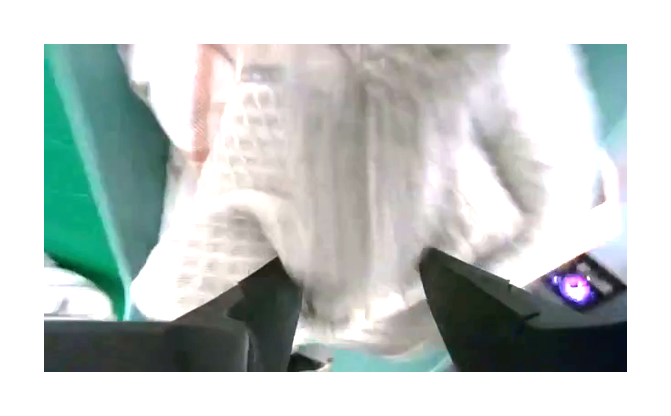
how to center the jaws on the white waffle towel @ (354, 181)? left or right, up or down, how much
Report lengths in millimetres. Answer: 6 millimeters to the left, 28 millimeters up
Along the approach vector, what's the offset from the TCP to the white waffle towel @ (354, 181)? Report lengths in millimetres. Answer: 6 millimeters
